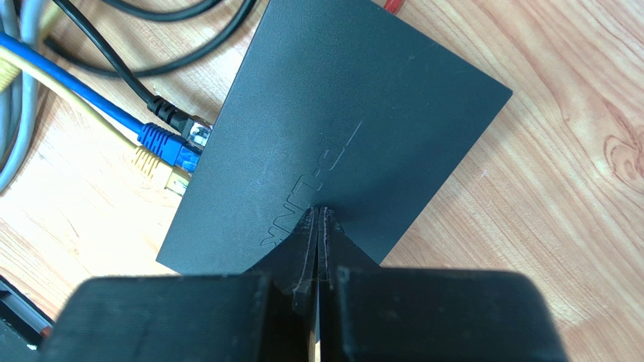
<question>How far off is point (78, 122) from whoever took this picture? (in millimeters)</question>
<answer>About 198 mm.</answer>
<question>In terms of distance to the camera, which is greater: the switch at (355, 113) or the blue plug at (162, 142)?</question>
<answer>The blue plug.</answer>
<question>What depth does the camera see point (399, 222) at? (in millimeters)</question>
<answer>Around 145 mm.</answer>
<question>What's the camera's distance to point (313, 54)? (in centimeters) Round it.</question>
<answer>That's 12 cm.</answer>
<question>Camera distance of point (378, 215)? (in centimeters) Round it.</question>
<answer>That's 14 cm.</answer>
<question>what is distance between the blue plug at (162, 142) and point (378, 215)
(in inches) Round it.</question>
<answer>About 4 in, straight-line.</answer>
